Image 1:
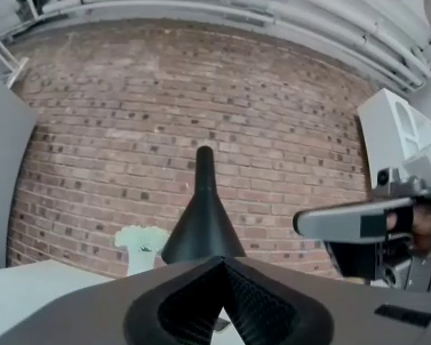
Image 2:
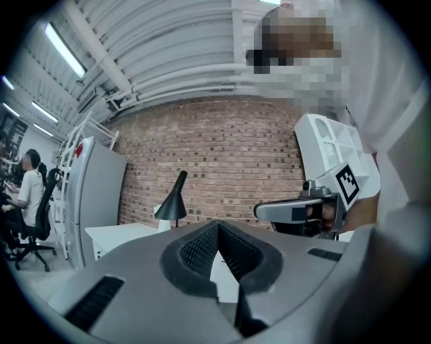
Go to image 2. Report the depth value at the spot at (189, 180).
99.6 centimeters.
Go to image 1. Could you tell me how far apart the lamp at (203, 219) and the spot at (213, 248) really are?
4.8 centimeters.
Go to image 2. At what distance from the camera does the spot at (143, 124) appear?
132.3 centimeters.
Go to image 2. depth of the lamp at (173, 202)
43.3 centimeters.
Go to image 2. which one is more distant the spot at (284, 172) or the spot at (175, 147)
The spot at (175, 147).
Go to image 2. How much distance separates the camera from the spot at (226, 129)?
113.1 centimeters.
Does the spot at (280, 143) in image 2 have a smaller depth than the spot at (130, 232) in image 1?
Nope.
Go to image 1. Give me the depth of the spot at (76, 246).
66.8 centimeters.
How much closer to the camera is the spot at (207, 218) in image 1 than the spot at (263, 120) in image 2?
86.0 centimeters.
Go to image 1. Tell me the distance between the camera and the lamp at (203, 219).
27.0 centimeters.
